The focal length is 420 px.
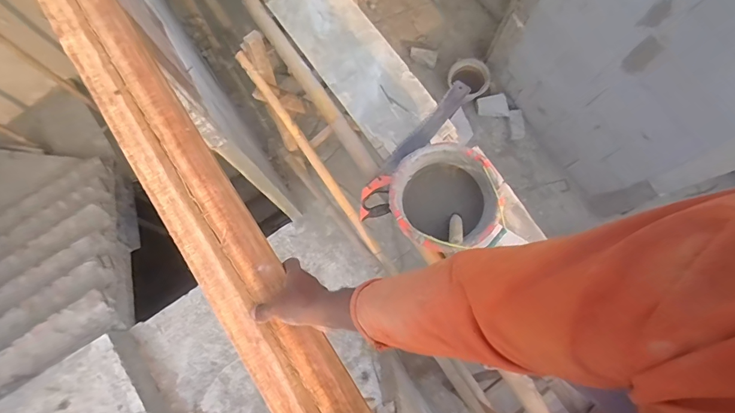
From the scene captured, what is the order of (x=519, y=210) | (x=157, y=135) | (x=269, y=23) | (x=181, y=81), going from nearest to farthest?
(x=157, y=135) → (x=181, y=81) → (x=519, y=210) → (x=269, y=23)

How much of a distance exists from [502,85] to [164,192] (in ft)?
8.35

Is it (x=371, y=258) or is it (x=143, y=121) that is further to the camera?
(x=371, y=258)

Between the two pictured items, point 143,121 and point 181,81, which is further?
point 181,81

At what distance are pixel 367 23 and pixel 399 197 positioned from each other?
652 millimetres

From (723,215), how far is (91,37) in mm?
810

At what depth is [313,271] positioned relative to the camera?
2577 millimetres

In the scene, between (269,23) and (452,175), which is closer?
(452,175)

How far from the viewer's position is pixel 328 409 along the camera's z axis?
0.54 metres

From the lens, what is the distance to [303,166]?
2.19 m

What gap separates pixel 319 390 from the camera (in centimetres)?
54.8

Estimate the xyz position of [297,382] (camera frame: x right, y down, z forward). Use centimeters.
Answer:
(-9.4, 23.7, 55.2)

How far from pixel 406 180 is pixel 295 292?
2.087 ft

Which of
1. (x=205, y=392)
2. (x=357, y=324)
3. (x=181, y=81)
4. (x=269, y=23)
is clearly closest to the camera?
(x=357, y=324)

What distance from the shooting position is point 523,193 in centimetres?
275.3

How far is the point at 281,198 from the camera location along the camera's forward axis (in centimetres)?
212.4

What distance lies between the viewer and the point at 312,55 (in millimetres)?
1379

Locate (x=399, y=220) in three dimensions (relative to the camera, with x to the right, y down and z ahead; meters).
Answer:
(0.082, 0.037, 1.071)

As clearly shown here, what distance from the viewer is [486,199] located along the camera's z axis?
1.14 meters

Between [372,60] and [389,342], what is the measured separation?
1.12 m

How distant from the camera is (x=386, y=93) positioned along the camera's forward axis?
1358 millimetres

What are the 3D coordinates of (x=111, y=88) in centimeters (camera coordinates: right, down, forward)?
(-39.9, -18.3, 64.8)

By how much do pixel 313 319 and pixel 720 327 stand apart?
0.43 m
